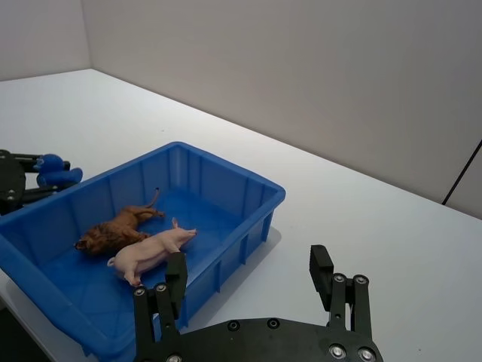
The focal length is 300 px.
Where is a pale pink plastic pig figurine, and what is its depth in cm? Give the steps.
Location: (138, 258)
Endpoints: (119, 277), (178, 225)
Size in the image = √((178 - 119)² + (277 - 225)²) = 79 px
True size ≈ 8.2 cm
Depth = focal length × true size / size in the image = 300 × 8.2 / 79 = 31.1 cm
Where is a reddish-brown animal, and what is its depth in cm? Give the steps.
Location: (109, 237)
Endpoints: (85, 251), (156, 210)
Size in the image = √((156 - 85)² + (251 - 210)²) = 82 px
True size ≈ 8.9 cm
Depth = focal length × true size / size in the image = 300 × 8.9 / 82 = 32.6 cm
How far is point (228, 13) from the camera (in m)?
0.558
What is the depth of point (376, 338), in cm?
28.2
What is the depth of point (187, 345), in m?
0.105
